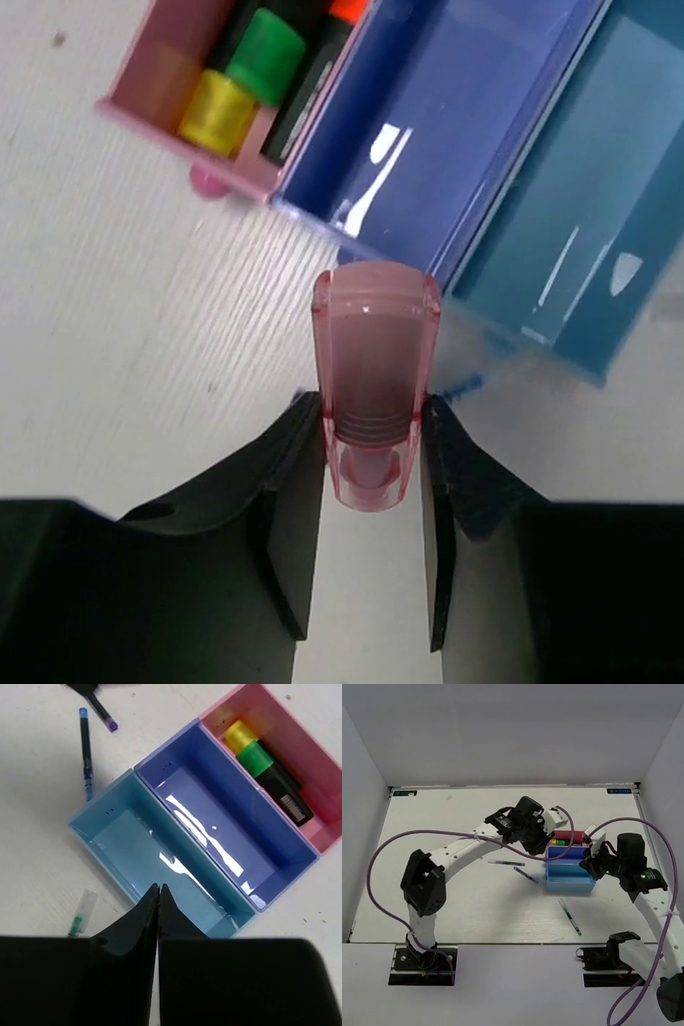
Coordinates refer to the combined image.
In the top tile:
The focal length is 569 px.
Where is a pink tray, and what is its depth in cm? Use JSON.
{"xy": [162, 81], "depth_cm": 23.8}
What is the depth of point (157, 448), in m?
0.30
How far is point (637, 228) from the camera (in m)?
0.27
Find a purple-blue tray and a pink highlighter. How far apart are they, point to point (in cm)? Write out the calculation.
Purple-blue tray: pixel (464, 127), depth ≈ 27.9 cm
Pink highlighter: pixel (371, 371), depth ≈ 12.9 cm
Gap in the image plane ≈ 11.9 cm
Depth gap = 27.9 - 12.9 = 15.0 cm
Total distance = √(gap in the image plane² + depth gap²) = √(11.9² + 15.0²) = 19.1 cm
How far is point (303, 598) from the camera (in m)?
0.11
